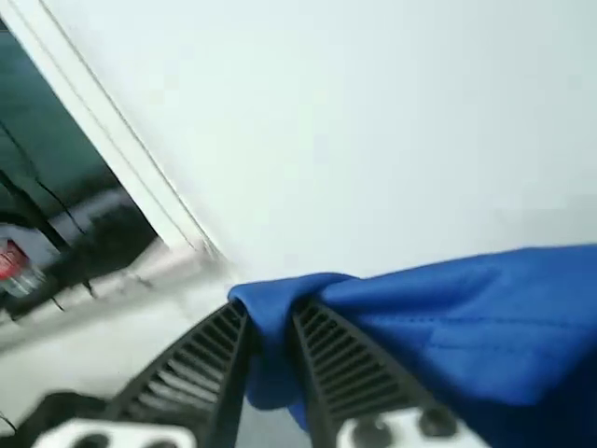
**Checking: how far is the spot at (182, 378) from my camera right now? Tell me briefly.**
Approximately 9.0 cm.

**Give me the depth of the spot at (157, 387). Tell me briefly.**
That's 8.7 cm.

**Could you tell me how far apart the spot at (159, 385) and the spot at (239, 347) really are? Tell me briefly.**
The distance is about 2.2 cm.

